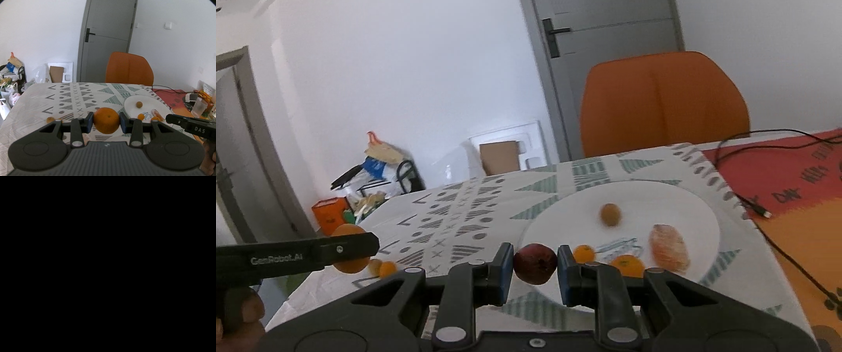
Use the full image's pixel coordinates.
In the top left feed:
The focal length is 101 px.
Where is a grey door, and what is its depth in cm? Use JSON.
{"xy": [108, 39], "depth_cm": 155.3}
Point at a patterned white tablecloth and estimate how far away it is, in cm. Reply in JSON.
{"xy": [75, 97], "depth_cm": 40.0}
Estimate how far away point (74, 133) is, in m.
0.07
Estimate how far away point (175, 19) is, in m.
0.72
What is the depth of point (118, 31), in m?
1.53
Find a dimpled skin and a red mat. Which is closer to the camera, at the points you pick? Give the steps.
Dimpled skin: at (106, 120), depth ≈ 12.8 cm
Red mat: at (174, 97), depth ≈ 57.9 cm
Compare the depths: 12.8 < 57.9
Closer: dimpled skin
